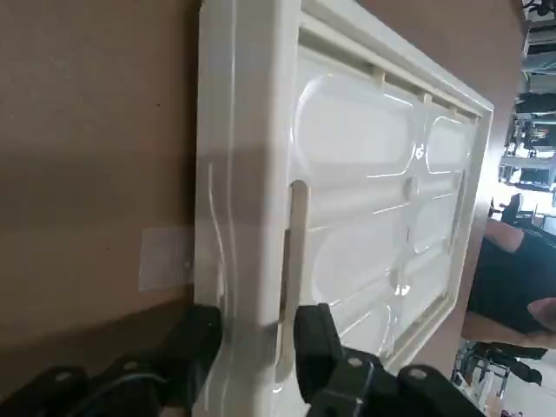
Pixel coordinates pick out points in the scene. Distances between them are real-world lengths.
Point (397, 262) and point (393, 104) sit about 14.6 centimetres from each other.
The camera is separated from point (387, 40) by 18.7 centimetres.
The depth of point (125, 270) is 14.7 centimetres.
The camera is separated from point (397, 262) by 31.5 centimetres.
In camera coordinates, point (60, 196) has a depth of 12.2 centimetres.
The camera's distance to point (393, 104) is greater than its distance to point (179, 48) by 10.4 centimetres.
Taking depth into account, point (60, 196) and point (125, 270) are 4.2 centimetres apart.
The real-world distance between point (179, 48) and point (387, 40) is approximately 11.5 centimetres.
